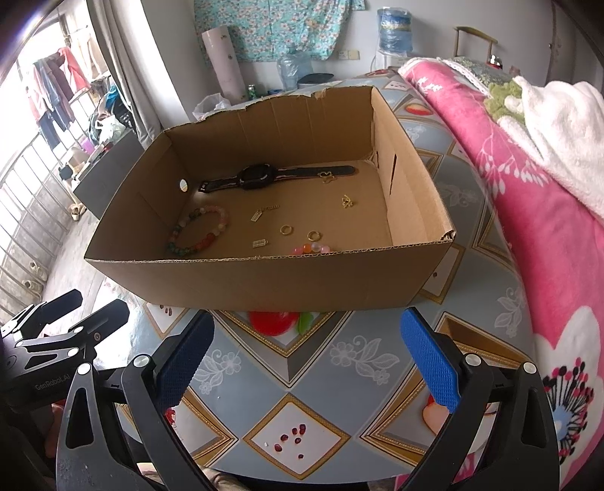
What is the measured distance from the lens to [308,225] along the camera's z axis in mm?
255

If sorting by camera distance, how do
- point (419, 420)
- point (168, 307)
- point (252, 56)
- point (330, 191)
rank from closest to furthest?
1. point (419, 420)
2. point (168, 307)
3. point (330, 191)
4. point (252, 56)

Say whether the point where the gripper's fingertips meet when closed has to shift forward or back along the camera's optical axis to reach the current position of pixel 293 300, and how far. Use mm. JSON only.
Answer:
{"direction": "forward", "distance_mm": 38}

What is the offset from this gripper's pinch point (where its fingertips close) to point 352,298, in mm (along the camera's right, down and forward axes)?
(30, -1, 31)

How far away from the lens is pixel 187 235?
278 mm

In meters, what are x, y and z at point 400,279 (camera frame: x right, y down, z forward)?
(0.056, 0.019, 0.133)

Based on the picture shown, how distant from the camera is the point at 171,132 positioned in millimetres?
255

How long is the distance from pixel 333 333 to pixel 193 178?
0.306 meters

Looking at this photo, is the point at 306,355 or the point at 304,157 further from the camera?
the point at 304,157

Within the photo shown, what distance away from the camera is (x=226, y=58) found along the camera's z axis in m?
1.204

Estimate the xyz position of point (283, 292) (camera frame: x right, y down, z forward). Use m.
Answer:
(-0.017, 0.030, 0.155)

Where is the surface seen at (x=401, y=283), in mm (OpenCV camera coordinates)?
(59, 22, 137)

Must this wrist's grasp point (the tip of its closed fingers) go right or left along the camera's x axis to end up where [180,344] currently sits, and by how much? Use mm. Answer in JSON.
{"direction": "left", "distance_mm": 49}

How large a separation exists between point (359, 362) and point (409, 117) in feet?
1.271

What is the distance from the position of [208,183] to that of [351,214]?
219 mm

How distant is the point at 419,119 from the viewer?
1.085ft

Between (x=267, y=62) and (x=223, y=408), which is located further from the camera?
(x=267, y=62)

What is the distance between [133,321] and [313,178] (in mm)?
289

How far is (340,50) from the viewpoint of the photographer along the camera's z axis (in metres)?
1.255

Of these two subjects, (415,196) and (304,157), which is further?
(304,157)

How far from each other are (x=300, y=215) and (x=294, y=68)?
1.613 metres

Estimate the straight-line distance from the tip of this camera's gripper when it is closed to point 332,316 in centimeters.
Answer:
6.3

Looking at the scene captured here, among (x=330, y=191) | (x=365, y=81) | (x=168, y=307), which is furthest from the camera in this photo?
(x=365, y=81)

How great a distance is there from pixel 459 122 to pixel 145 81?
1.834m

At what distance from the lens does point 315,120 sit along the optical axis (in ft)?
0.822

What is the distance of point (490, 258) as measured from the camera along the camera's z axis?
0.183m

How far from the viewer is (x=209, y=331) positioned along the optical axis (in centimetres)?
9.4
